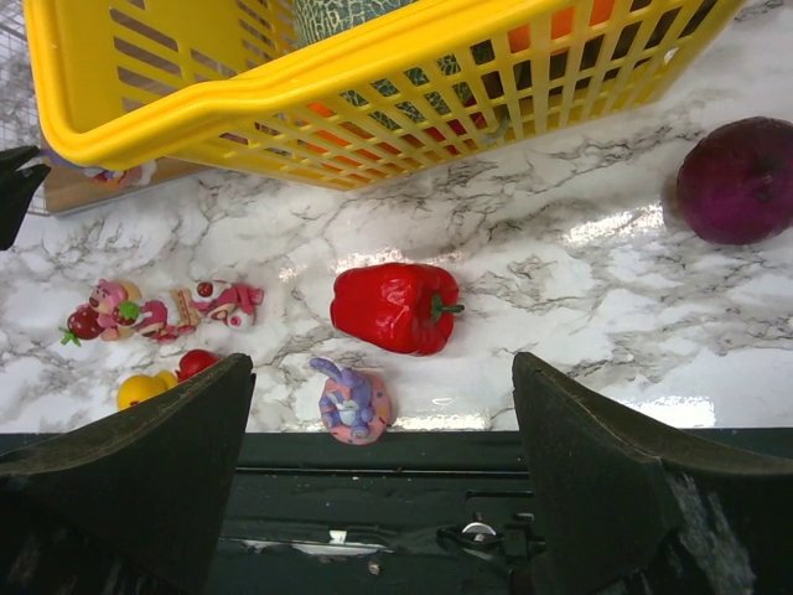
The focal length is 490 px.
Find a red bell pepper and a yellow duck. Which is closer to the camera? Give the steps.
Red bell pepper: at (398, 306), depth ≈ 33.4 cm
Yellow duck: at (141, 387), depth ≈ 44.0 cm
Comparison: 33.4 < 44.0
Closer to the camera: red bell pepper
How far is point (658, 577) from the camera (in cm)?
6.9
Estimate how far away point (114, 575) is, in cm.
7.8
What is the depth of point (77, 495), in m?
0.07
